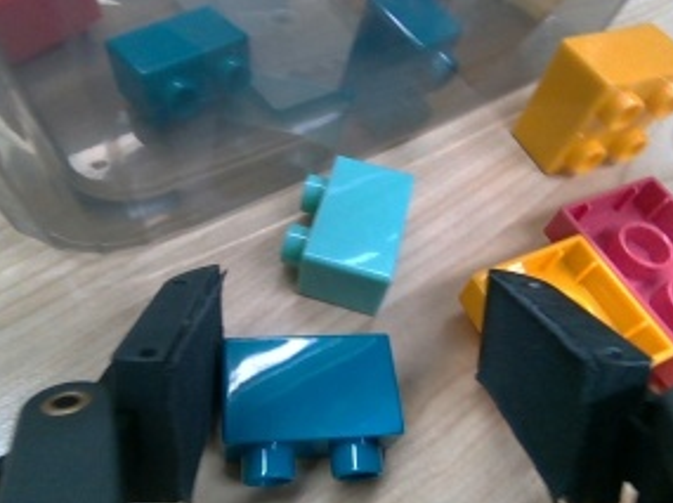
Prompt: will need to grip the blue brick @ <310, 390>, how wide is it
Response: 30 mm

